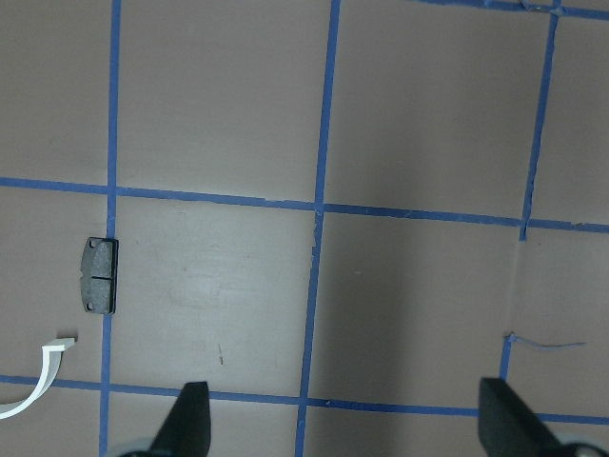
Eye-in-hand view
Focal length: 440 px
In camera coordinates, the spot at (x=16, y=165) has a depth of 50.8 cm.
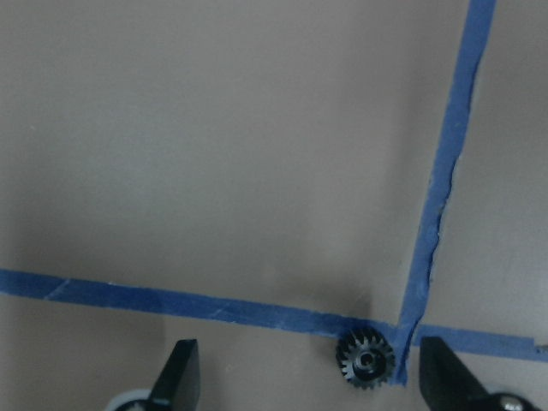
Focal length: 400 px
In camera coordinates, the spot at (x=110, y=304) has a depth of 15.7 cm.
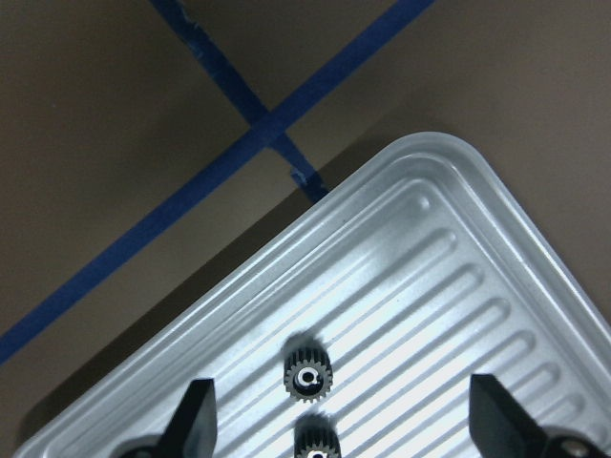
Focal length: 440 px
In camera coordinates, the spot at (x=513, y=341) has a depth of 20.1 cm.
